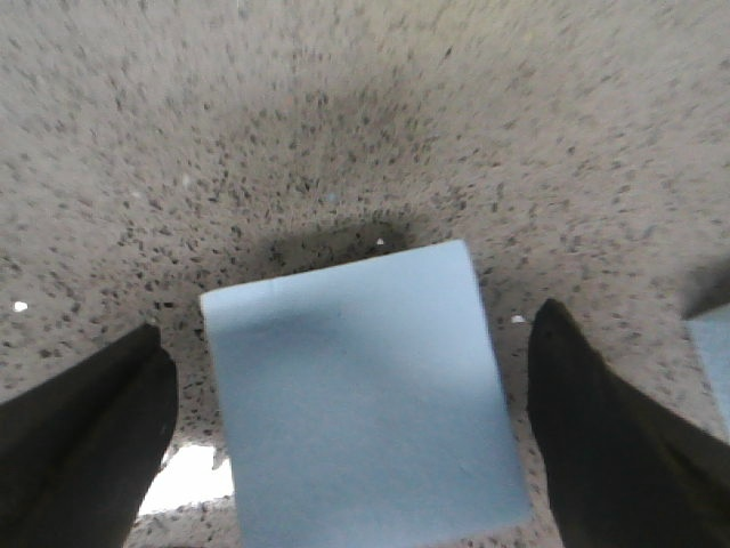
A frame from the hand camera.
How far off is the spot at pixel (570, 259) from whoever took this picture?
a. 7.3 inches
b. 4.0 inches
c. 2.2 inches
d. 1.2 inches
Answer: a. 7.3 inches
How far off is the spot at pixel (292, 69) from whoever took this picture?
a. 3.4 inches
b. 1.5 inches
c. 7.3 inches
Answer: c. 7.3 inches
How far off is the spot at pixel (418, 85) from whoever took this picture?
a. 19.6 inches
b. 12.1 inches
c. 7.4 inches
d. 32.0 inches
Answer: c. 7.4 inches
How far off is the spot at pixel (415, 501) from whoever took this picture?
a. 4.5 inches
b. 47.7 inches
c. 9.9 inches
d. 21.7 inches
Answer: a. 4.5 inches
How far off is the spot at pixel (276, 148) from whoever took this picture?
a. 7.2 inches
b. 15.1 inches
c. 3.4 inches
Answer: a. 7.2 inches
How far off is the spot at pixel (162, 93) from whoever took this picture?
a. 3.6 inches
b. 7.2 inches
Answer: b. 7.2 inches
